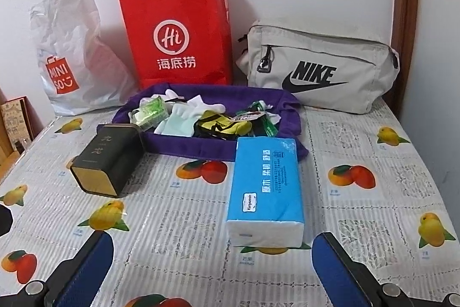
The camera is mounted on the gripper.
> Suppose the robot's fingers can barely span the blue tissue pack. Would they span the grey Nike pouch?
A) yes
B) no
B) no
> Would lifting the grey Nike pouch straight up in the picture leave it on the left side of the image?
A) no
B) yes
A) no
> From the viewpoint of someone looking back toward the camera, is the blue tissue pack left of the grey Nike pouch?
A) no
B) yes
A) no
